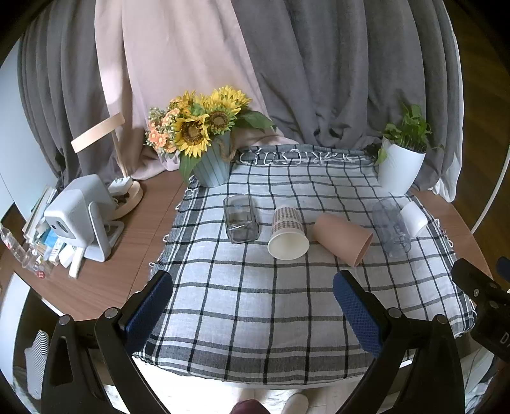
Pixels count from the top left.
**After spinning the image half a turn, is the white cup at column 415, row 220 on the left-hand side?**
yes

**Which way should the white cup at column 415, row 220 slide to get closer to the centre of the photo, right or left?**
left

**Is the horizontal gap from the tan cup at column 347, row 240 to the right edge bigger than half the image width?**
no

